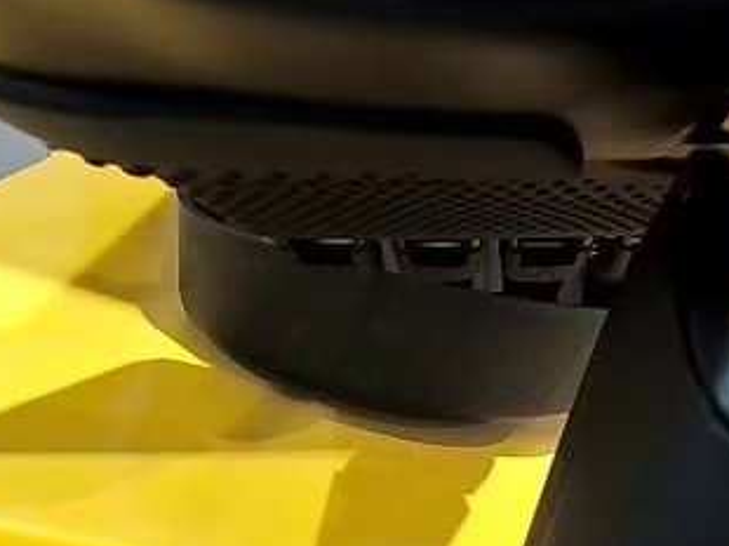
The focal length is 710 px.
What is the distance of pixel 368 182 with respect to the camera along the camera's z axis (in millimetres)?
81

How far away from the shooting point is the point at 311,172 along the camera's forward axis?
0.075 meters

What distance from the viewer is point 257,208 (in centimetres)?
9.4

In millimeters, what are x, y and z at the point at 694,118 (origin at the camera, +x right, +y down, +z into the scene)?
(30, -14, 63)

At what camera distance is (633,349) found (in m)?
0.065

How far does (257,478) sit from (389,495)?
27 mm

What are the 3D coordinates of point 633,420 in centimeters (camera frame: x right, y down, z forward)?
(2.6, 1.4, 6.3)

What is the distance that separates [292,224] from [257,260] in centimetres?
7.9

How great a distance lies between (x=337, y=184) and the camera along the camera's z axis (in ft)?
0.277

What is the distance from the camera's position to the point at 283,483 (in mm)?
143

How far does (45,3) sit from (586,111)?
43mm

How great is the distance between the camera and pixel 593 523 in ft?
0.219

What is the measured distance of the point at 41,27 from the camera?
6.3 cm

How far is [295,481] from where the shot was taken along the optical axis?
14.4 centimetres

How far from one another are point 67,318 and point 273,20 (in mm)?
158

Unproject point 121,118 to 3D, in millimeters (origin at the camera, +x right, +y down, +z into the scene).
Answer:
(-20, -13, 68)

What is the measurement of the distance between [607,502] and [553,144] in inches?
1.39

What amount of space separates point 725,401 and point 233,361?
145 millimetres
